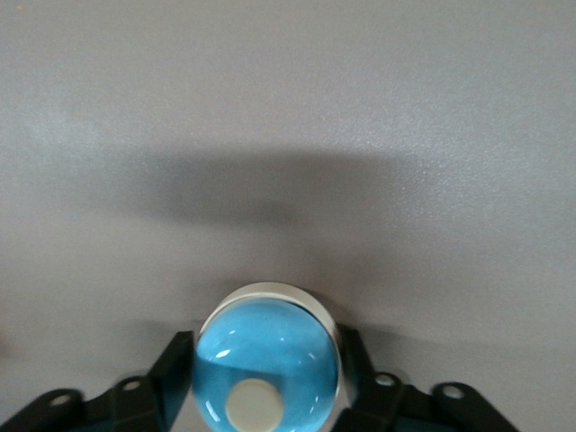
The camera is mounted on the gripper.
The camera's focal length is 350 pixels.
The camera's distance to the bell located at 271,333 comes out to 5 inches.
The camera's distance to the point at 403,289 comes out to 6 inches.
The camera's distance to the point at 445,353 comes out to 6 inches.
